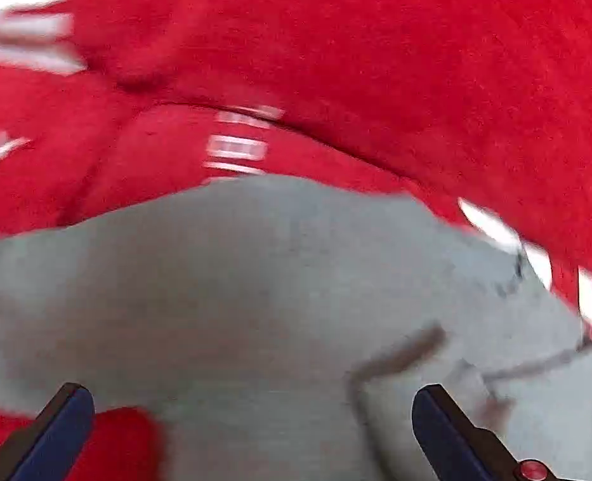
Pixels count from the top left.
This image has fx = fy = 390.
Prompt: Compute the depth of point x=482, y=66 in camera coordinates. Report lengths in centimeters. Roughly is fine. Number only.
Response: 20

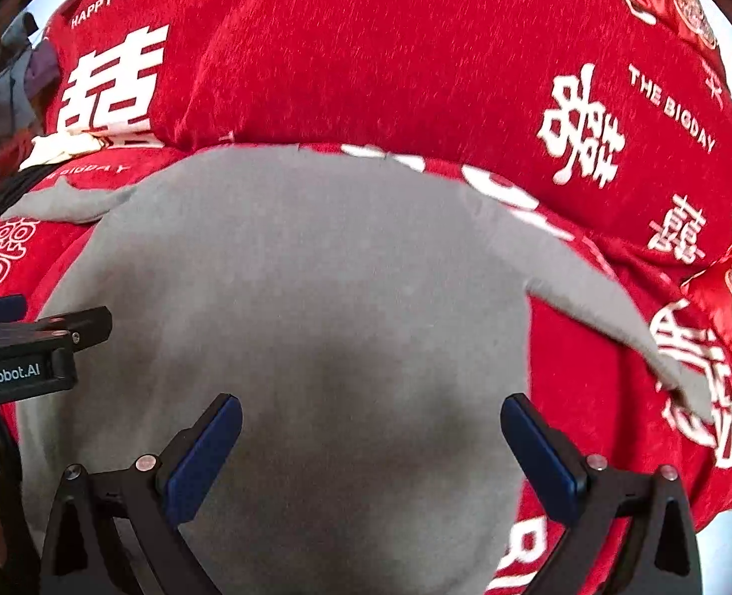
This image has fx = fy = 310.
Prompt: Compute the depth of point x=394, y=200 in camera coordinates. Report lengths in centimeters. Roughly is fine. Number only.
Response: 29

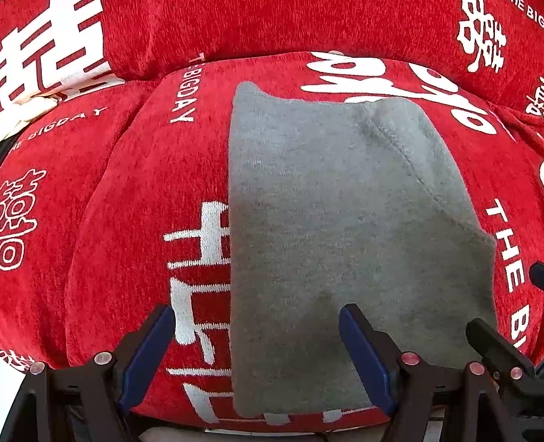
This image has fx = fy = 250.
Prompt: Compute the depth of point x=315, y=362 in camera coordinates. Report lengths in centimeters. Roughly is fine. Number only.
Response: 12

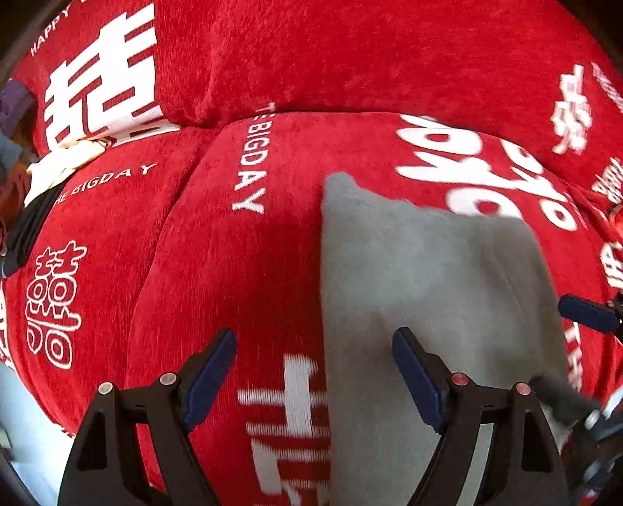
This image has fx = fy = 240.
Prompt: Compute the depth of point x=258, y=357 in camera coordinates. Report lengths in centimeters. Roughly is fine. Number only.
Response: 16

